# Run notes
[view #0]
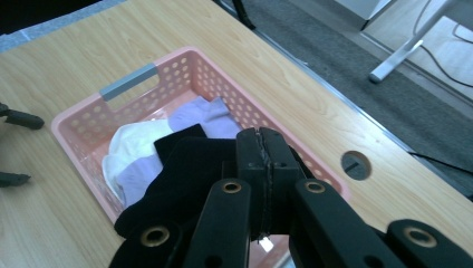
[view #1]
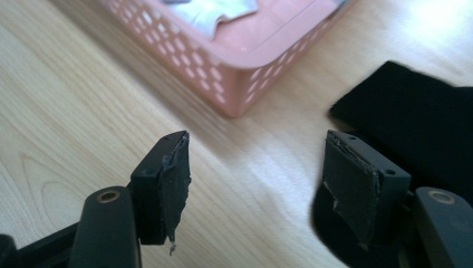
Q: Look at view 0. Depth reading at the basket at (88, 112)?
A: 30.0 cm.
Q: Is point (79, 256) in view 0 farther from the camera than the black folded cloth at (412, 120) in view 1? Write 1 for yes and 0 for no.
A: 1
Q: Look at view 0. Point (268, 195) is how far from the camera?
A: 8.2 cm.
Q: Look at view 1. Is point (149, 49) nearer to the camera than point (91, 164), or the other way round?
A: Point (91, 164).
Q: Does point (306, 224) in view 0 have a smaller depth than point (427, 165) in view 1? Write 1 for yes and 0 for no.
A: 1
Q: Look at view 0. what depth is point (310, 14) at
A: 149.8 cm.
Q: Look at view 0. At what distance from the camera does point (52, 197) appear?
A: 31.8 cm.
